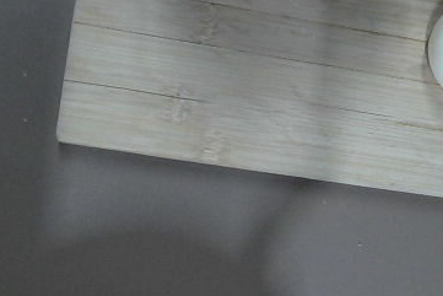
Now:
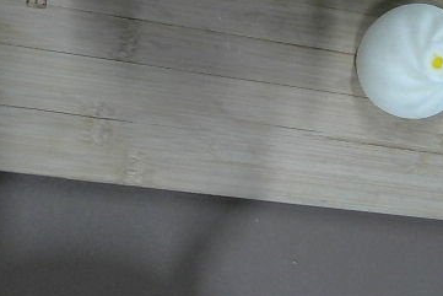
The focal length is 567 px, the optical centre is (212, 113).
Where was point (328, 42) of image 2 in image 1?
[400, 29]
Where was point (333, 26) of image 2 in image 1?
[405, 14]
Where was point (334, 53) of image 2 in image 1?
[406, 40]
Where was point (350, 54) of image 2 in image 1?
[421, 41]
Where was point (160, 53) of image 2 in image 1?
[238, 37]
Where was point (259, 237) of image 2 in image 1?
[327, 219]
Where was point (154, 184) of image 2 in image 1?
[229, 163]
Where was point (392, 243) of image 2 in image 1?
out of view
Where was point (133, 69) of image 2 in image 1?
[212, 52]
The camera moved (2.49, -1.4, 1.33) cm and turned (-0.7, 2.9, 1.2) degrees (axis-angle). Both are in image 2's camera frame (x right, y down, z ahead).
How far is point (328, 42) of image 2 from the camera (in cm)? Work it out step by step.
In image 1: (400, 29)
Lens distortion: small
With the camera's turn undone = (400, 29) rotated by (0.7, -2.9, -1.2) degrees = (367, 20)
Shift in x = 367 - 328 = 39 px
Pixels from centre = 367 - 212 = 155 px
Depth = (focal length * move right - pixels from centre * move ahead) / shift = (567 * 2.49 - 155 * 1.33) / 39 = (1411.83 - 206.15) / 39 = 1205.68 / 39 = 30.9 cm
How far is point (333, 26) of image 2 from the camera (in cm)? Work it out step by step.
In image 1: (405, 14)
Lens distortion: small
With the camera's turn undone = (405, 14) rotated by (0.7, -2.9, -1.2) degrees = (372, 5)
Shift in x = 372 - 333 = 39 px
Pixels from centre = 372 - 212 = 160 px
Depth = (focal length * move right - pixels from centre * move ahead) / shift = (567 * 2.49 - 160 * 1.33) / 39 = (1411.83 - 212.8) / 39 = 1199.03 / 39 = 30.7 cm
